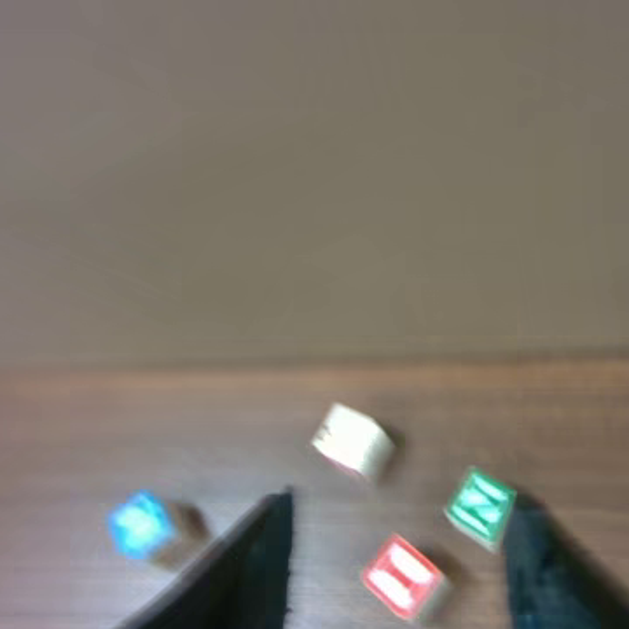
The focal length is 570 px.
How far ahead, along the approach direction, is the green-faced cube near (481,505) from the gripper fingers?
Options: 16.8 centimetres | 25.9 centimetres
16.8 centimetres

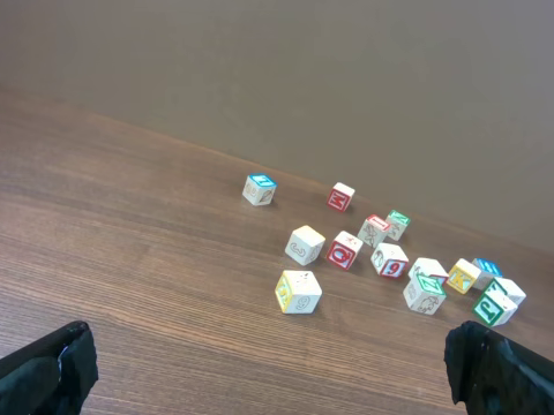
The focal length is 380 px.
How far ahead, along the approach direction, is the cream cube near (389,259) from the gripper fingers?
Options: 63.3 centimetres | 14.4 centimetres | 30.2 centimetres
30.2 centimetres

